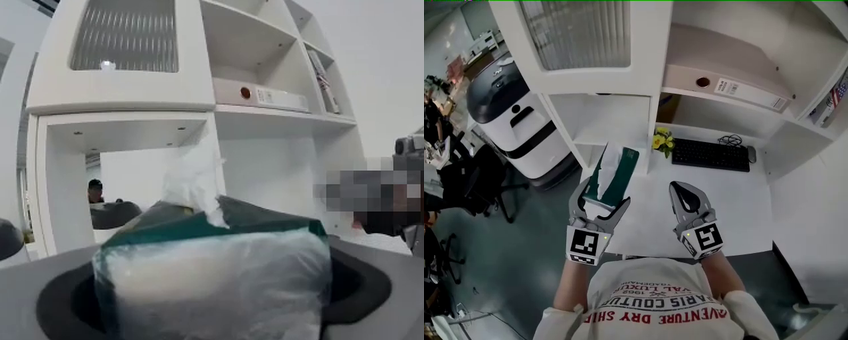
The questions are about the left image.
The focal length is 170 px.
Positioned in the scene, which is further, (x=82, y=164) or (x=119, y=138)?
(x=82, y=164)

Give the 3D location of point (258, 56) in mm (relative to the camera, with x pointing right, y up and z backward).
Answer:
(180, 441, -572)

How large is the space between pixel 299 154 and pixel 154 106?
31.79 inches

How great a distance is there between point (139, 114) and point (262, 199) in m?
0.859

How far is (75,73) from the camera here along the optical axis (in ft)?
0.630

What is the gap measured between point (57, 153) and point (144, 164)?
3.460 ft

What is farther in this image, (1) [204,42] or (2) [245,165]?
(2) [245,165]

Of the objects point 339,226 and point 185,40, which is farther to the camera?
point 339,226

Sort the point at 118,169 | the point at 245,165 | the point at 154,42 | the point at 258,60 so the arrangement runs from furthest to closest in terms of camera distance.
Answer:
the point at 118,169
the point at 245,165
the point at 258,60
the point at 154,42

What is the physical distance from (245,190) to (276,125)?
1.922 ft

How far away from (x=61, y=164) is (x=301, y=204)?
976 mm

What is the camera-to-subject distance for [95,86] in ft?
0.675

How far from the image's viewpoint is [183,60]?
26.7 cm

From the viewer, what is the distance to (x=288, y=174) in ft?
2.895

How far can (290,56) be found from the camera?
1.694 ft

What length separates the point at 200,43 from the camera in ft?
0.930

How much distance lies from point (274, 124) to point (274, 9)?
0.553 metres

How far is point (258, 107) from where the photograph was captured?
0.351 m

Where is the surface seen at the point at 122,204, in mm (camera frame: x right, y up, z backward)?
(-525, -211, -939)

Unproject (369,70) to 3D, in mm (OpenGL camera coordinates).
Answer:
(673, 421, -501)

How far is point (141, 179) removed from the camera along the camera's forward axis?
126.4 centimetres

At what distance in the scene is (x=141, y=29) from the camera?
244mm

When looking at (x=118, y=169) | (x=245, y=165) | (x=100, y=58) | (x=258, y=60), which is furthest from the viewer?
(x=118, y=169)
